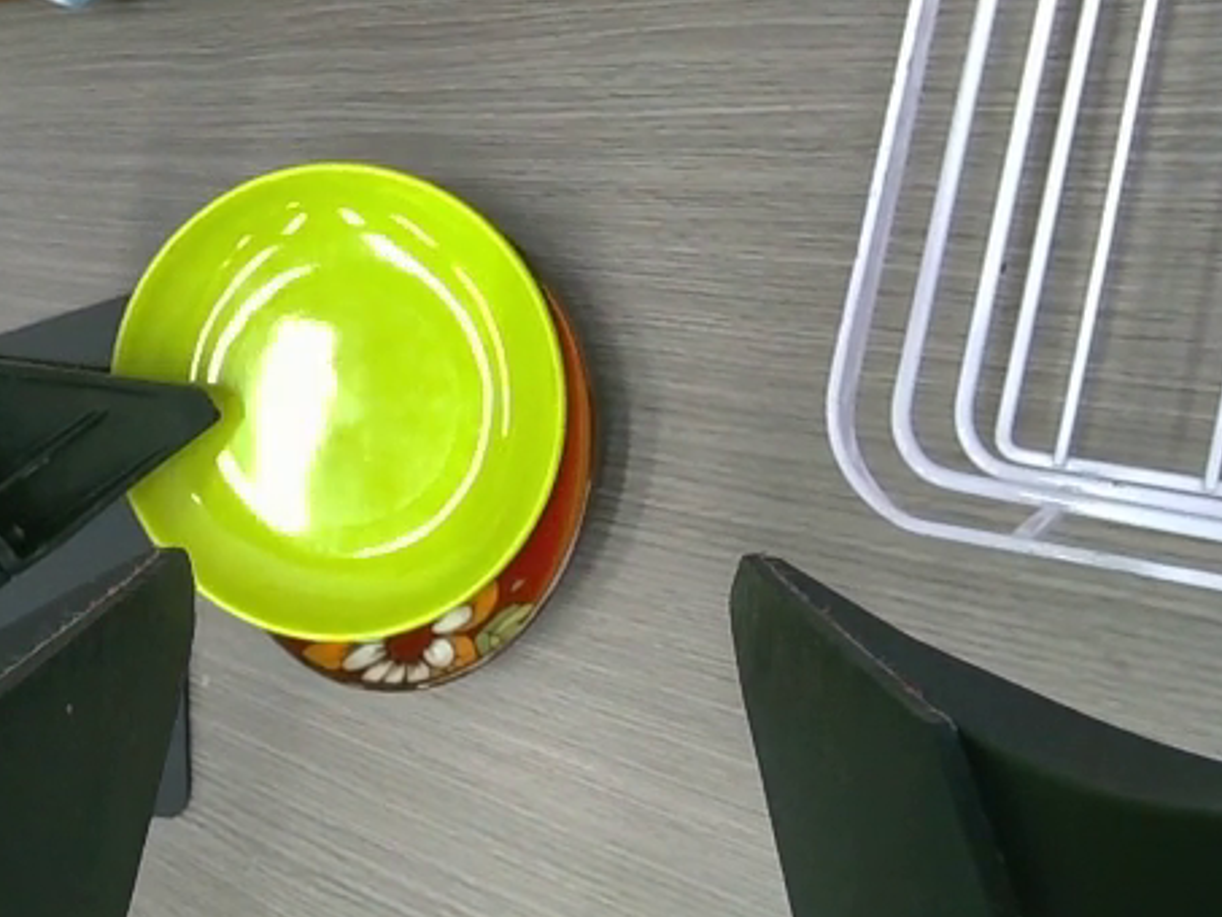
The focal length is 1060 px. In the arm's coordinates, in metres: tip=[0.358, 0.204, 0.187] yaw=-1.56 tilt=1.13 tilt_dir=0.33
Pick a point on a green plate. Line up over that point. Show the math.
Green plate: pixel (368, 330)
Going straight down, the gripper lands at: (806, 598)
Gap right in the picture ≈ -0.131 m
Gap up in the picture ≈ 0.087 m
Picture right, in the arm's axes = (cos(yaw), sin(yaw)) = (cos(-1.56), sin(-1.56)) = (0.011, -1.000)
Picture up, in the arm's axes = (-sin(yaw), cos(yaw)) = (1.000, 0.011)
Move = gap right * picture right + gap up * picture up = -0.131 * (0.011, -1.000) + 0.087 * (1.000, 0.011) = (0.086, 0.132) m
Goal = tip + move = (0.358, 0.204) + (0.086, 0.132) = (0.444, 0.336) m
Distance to move = sqrt(0.086^2 + 0.132^2) = 0.158 m
Already lined up (within 0.02 m)? 0.158 >= 0.02, so no
